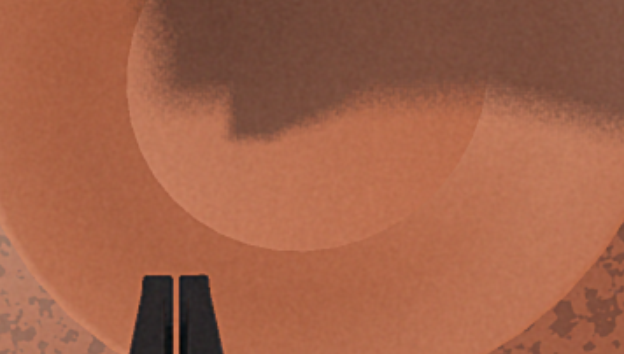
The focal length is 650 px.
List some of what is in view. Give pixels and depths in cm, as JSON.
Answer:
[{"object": "plate", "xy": [325, 48], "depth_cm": 19.7}]

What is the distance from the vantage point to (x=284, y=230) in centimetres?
21.5

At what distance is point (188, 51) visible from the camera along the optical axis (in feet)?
0.618

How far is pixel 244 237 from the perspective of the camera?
213 mm

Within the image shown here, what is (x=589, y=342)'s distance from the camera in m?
0.258

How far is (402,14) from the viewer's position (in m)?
0.198
